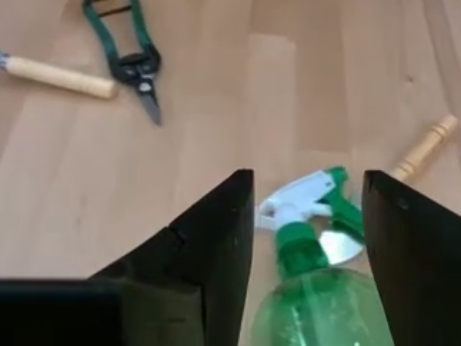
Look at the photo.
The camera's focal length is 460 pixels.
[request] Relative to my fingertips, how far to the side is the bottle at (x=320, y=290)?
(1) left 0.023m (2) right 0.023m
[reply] 2
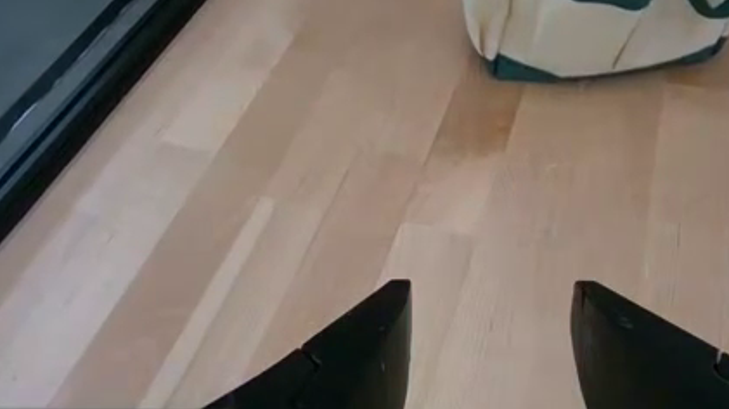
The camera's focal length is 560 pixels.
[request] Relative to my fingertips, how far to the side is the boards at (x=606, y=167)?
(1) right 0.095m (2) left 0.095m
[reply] 1
